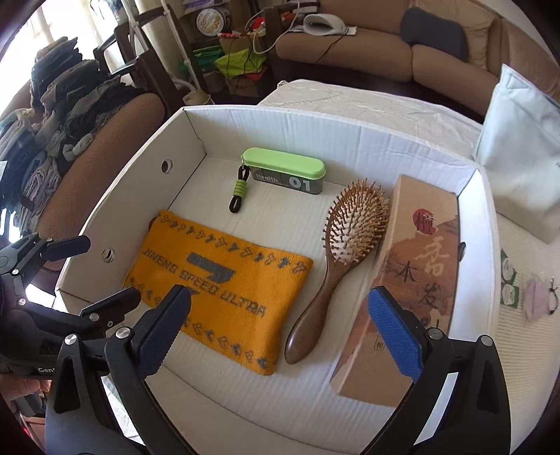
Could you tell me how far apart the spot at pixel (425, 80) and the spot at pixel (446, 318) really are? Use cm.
The spot at pixel (425, 80) and the spot at pixel (446, 318) sit about 89.5 cm from each other.
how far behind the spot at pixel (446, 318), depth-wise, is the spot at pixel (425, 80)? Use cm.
The front-to-back separation from the spot at pixel (446, 318) back to the spot at pixel (425, 80) is 43.0 cm.
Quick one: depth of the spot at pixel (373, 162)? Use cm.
The depth of the spot at pixel (373, 162) is 21.6 cm.
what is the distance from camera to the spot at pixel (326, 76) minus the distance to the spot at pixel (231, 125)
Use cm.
The distance from the camera to the spot at pixel (326, 76) exceeds that to the spot at pixel (231, 125) by 53.3 cm.
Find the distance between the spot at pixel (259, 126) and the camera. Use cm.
The camera depth at the spot at pixel (259, 126) is 24.4 cm.
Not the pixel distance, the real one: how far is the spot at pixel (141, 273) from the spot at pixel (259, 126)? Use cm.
The segment joining the spot at pixel (141, 273) and the spot at pixel (259, 126) has a length of 24.0 cm.
